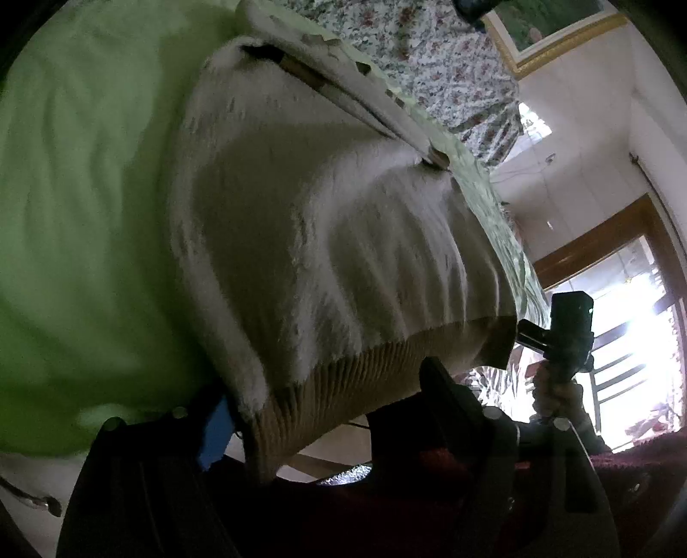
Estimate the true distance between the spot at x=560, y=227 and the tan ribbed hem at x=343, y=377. The tan ribbed hem at x=343, y=377 lies at a distance from the spot at x=560, y=227 of about 91.4 in.
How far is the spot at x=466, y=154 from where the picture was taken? The spot at x=466, y=154 appears at a camera distance of 29.6 in.
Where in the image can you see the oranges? I can't tell, because I don't see any oranges.
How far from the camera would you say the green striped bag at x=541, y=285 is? There isn't a green striped bag in this view.
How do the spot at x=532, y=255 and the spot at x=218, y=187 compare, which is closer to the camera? Between the spot at x=532, y=255 and the spot at x=218, y=187, the one more in the foreground is the spot at x=218, y=187.
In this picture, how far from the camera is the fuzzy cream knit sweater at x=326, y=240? The fuzzy cream knit sweater at x=326, y=240 is at a depth of 5.7 in.
